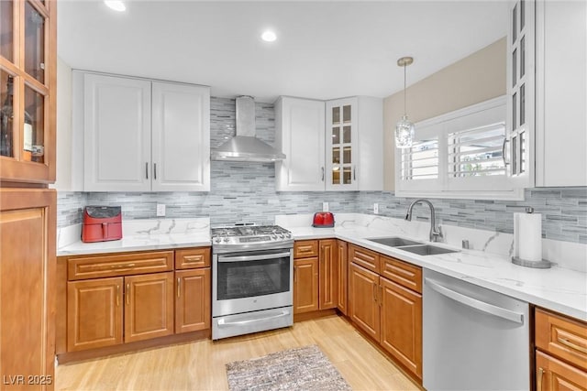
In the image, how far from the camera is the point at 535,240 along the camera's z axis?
164 centimetres

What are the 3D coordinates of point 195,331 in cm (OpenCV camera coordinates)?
(-88, 123, 250)

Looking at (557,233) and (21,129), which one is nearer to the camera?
(21,129)

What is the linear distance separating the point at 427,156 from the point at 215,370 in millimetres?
2557

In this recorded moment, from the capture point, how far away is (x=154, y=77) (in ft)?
8.55

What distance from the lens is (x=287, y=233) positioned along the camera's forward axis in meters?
2.76

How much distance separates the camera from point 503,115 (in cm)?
192

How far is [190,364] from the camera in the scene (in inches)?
85.0

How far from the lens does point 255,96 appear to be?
3.16m

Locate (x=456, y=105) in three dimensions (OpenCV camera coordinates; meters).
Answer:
(1.34, -0.74, 2.29)

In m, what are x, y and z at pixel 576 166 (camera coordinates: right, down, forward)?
(1.24, -0.13, 1.22)

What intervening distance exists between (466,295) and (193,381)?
6.15 feet

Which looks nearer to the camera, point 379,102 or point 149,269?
point 149,269

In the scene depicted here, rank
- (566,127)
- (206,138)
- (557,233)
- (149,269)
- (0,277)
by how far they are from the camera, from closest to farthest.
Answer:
(0,277) → (566,127) → (557,233) → (149,269) → (206,138)

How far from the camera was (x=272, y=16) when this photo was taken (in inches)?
67.0

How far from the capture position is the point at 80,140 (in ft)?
7.96

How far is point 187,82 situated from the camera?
2.75 meters

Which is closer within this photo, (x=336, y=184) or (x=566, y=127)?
(x=566, y=127)

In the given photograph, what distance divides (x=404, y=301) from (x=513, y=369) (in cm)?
72

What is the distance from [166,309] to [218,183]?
4.54ft

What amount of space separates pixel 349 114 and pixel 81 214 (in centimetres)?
291

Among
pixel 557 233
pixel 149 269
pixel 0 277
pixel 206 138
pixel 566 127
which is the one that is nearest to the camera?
pixel 0 277

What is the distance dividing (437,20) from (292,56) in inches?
40.1
